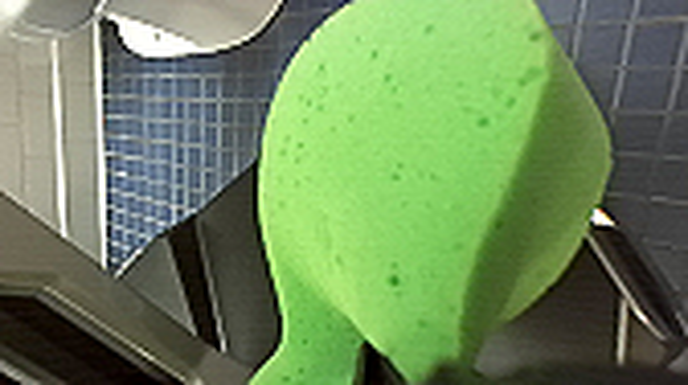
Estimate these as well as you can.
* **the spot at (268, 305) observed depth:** 17.0 in
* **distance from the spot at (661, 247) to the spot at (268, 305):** 19.1 in
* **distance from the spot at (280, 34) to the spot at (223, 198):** 14.6 in
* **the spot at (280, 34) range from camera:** 26.6 in
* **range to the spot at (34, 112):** 36.3 in
